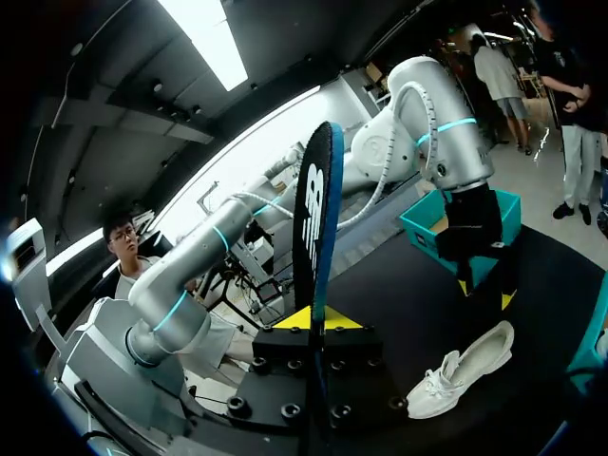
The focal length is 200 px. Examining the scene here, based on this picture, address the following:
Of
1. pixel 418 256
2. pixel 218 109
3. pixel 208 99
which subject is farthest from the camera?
pixel 218 109

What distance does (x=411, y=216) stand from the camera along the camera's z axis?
2.359 ft

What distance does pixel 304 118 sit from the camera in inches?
161.92

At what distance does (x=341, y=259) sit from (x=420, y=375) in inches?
27.57

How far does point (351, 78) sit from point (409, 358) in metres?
5.458

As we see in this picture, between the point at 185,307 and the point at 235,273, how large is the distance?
2049 millimetres

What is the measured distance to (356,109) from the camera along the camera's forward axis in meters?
4.161

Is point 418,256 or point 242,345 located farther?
point 242,345

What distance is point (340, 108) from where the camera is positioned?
4121 millimetres

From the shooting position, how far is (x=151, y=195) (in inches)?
155.69

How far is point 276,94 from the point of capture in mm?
3811

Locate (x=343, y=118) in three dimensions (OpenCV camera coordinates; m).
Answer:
(0.580, -2.769, 4.198)

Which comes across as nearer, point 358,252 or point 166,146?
point 358,252

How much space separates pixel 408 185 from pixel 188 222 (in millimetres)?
5138

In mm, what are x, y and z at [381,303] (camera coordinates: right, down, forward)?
(213, 238, 631)

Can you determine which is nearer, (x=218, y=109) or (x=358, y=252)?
(x=358, y=252)

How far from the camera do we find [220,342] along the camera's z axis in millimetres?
887

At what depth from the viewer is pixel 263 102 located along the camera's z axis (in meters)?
3.830

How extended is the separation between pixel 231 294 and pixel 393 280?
386.9cm

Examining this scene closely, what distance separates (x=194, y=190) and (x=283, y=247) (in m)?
4.035

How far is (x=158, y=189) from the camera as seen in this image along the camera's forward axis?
12.986ft

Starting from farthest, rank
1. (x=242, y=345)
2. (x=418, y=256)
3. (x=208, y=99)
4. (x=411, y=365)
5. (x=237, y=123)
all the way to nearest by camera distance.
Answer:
1. (x=237, y=123)
2. (x=208, y=99)
3. (x=242, y=345)
4. (x=418, y=256)
5. (x=411, y=365)

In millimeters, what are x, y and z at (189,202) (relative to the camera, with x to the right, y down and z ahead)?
(-3319, -794, 4301)
